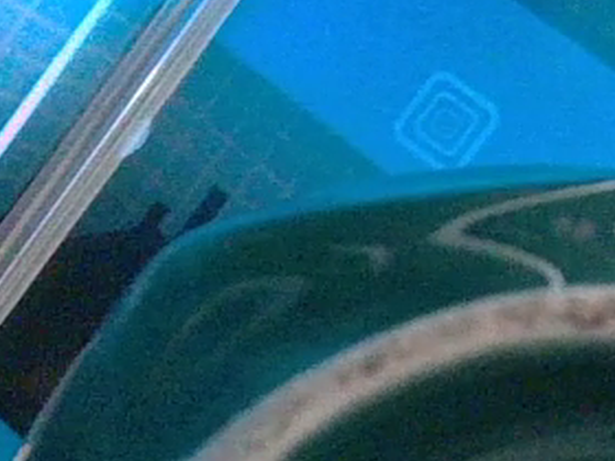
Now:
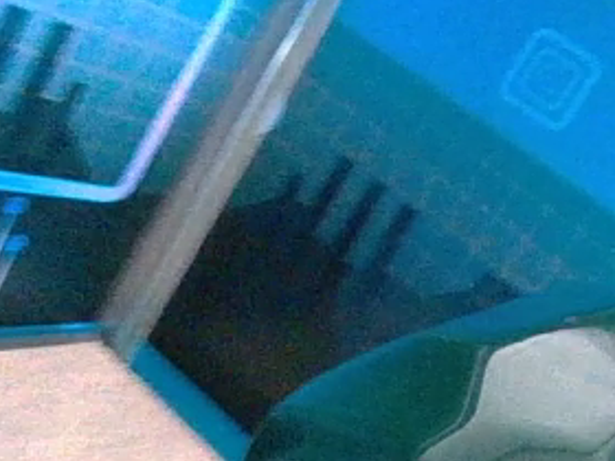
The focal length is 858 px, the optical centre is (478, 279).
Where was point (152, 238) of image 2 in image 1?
out of view
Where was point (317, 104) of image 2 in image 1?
[189, 129]
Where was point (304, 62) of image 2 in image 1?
[177, 82]
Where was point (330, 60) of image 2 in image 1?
[207, 83]
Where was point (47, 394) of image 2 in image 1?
out of view
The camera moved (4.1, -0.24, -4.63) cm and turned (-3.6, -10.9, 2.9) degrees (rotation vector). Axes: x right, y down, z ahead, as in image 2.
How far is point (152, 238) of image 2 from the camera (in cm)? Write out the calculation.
In image 1: out of view, so can't triangulate
Depth: about 91.0 cm
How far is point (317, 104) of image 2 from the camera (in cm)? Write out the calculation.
In image 1: (189, 129)
Lens distortion: small
Corrected for the turn = (189, 129) rotated by (3.6, 10.9, -2.9) degrees = (351, 91)
Parallax in x = 351 - 317 = 34 px
Pixels from centre = 351 - 478 = -127 px
Depth = (focal length * move right - pixels from centre * move ahead) / parallax = (858 * 4.1 - (-127) * (-4.63)) / 34 = (3517.8 - 588.01) / 34 = 2929.79 / 34 = 86.2 cm
